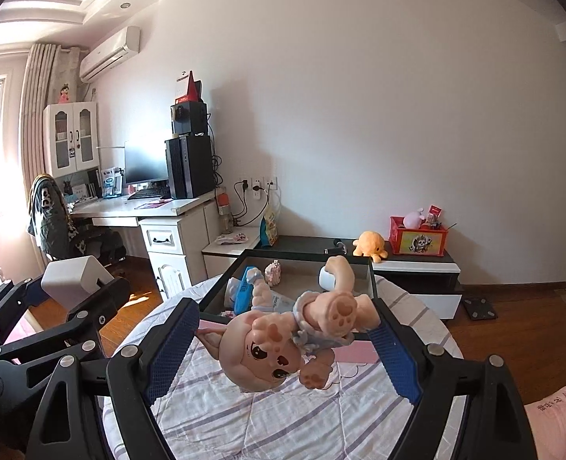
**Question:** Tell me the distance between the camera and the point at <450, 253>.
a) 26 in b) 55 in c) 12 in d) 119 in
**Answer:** b

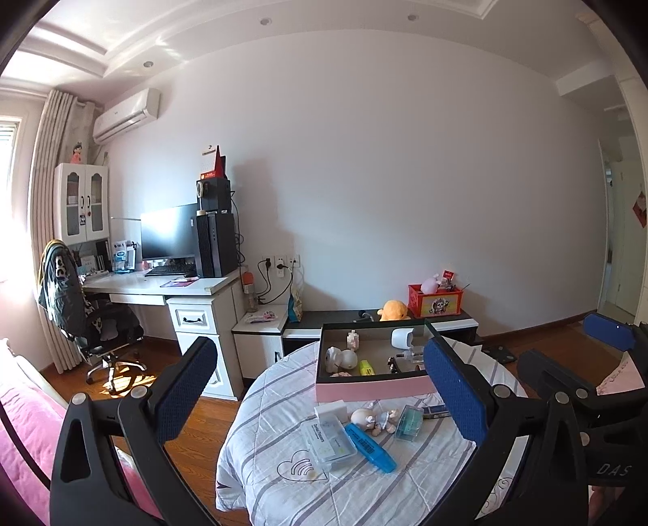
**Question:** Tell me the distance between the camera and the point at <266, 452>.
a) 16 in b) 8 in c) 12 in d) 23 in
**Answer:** c

